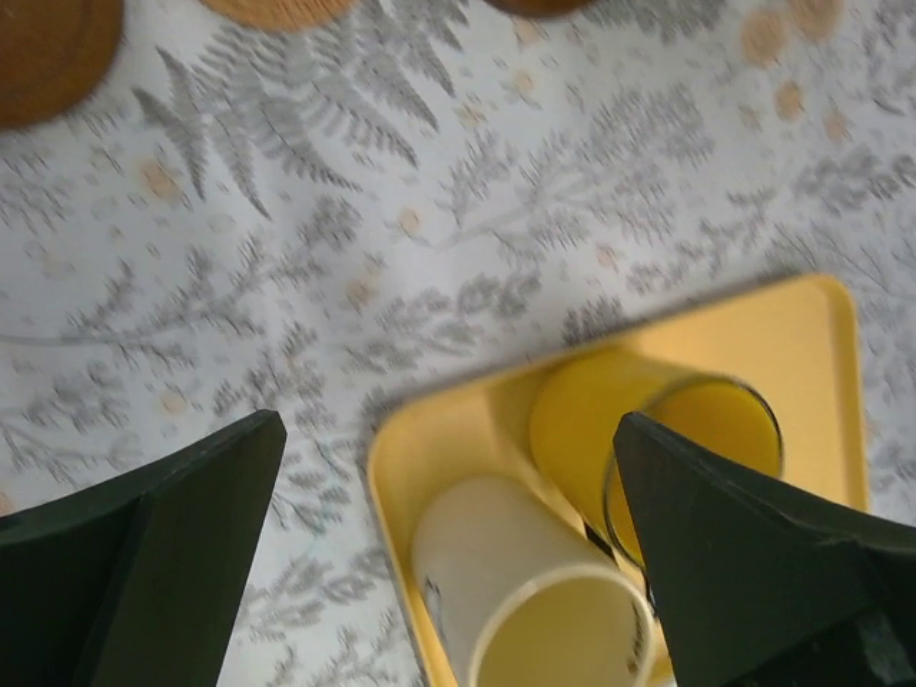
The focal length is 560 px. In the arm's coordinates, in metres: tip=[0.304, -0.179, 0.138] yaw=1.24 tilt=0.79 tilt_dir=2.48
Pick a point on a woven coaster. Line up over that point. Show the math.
Woven coaster: at (59, 43)
Spot straight below the gripper: (371, 354)
Offset right in the picture ≈ -0.117 m
Offset up in the picture ≈ 0.125 m
Picture right, in the arm's axes = (cos(yaw), sin(yaw)) = (cos(1.24), sin(1.24)) = (0.325, 0.946)
Picture up, in the arm's axes = (-sin(yaw), cos(yaw)) = (-0.946, 0.325)
Move = offset right × picture right + offset up × picture up = -0.117 × (0.325, 0.946) + 0.125 × (-0.946, 0.325) = (-0.156, -0.070) m
Target = tip + move = (0.304, -0.179) + (-0.156, -0.070) = (0.148, -0.249) m
Distance to move = √((-0.156)² + (-0.070)²) = 0.171 m
Lined up already (within 0.02 m)? 0.171 ≥ 0.02, so no
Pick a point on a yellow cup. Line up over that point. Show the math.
Yellow cup: at (717, 411)
Spot straight below the gripper: (371, 354)
Offset right in the picture ≈ 0.142 m
Offset up in the picture ≈ -0.023 m
Picture right, in the arm's axes = (cos(yaw), sin(yaw)) = (cos(1.24), sin(1.24)) = (0.325, 0.946)
Picture up, in the arm's axes = (-sin(yaw), cos(yaw)) = (-0.946, 0.325)
Move = offset right × picture right + offset up × picture up = 0.142 × (0.325, 0.946) + (-0.023) × (-0.946, 0.325) = (0.068, 0.127) m
Target = tip + move = (0.304, -0.179) + (0.068, 0.127) = (0.372, -0.052) m
Distance to move = √(0.068² + 0.127²) = 0.144 m
Lined up already (within 0.02 m)? 0.144 ≥ 0.02, so no
